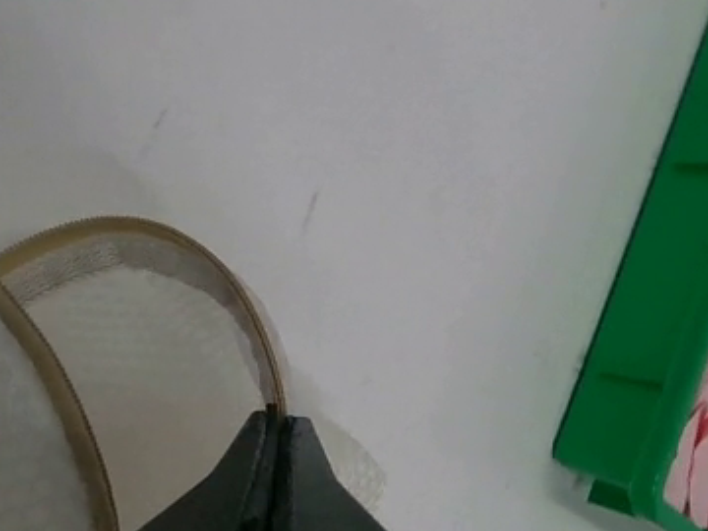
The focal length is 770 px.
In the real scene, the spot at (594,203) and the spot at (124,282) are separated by 26.6 cm, point to point.
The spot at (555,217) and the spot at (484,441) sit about 11.3 cm from each other.
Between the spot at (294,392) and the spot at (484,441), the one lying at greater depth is the spot at (484,441).
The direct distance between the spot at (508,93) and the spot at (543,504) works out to 21.0 cm.
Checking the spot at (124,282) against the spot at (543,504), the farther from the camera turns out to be the spot at (543,504).
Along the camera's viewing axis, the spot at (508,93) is 34.3 cm out.
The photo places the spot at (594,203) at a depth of 40.5 cm.
